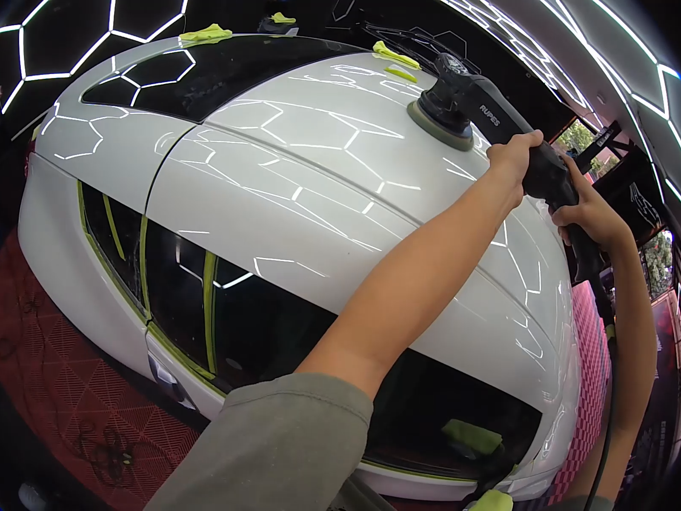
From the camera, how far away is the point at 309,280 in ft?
0.932

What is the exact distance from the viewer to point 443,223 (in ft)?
0.656

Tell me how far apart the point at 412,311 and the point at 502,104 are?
1.078 feet

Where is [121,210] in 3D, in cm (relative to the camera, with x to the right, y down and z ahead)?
(-31.3, -6.9, 27.5)

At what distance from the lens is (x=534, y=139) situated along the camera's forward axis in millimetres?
230

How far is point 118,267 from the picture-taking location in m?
0.343

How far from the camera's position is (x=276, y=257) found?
0.283 metres

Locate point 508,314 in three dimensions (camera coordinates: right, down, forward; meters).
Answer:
(0.282, 0.094, 0.364)

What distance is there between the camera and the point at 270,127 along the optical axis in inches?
54.64

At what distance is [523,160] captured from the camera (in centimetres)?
22.5

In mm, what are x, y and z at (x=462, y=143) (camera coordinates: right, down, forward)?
(222, -202, 403)

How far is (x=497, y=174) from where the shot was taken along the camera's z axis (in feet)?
0.717

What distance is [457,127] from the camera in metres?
0.382
